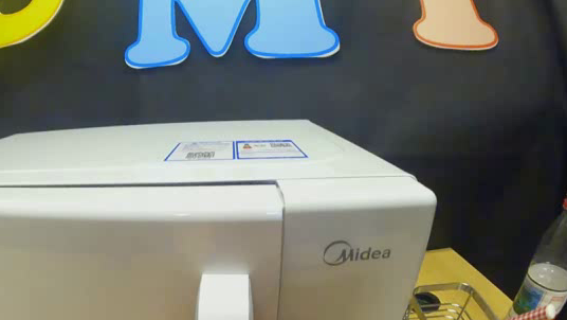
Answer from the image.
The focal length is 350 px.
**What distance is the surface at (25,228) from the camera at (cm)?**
The surface at (25,228) sits about 11.1 centimeters away.

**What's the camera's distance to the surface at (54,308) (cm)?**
Estimated at 12.0 centimeters.

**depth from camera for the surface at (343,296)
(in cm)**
Looks like 14.0 centimeters.

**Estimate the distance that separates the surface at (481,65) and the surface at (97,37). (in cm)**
About 64.3 centimeters.

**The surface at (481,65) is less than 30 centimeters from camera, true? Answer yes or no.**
no

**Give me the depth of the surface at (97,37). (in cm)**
It's about 48.8 centimeters away.

